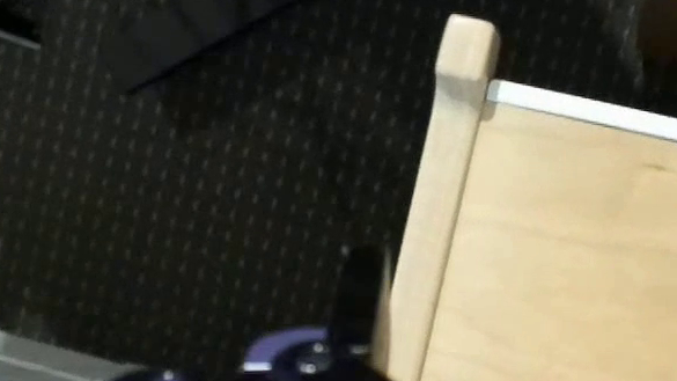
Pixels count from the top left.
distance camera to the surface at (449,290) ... 337 mm.
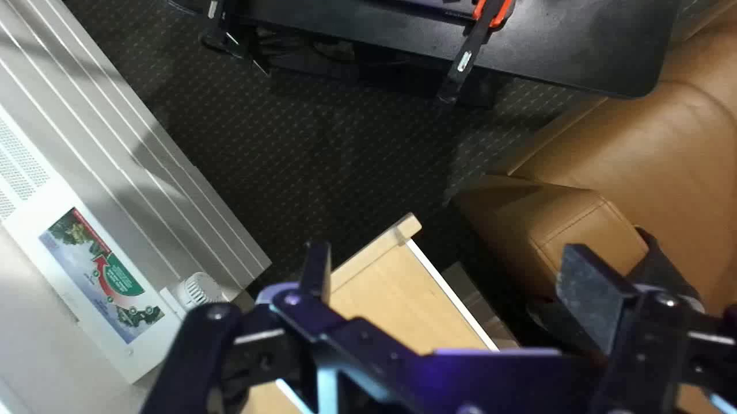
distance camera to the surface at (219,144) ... 1216 mm.
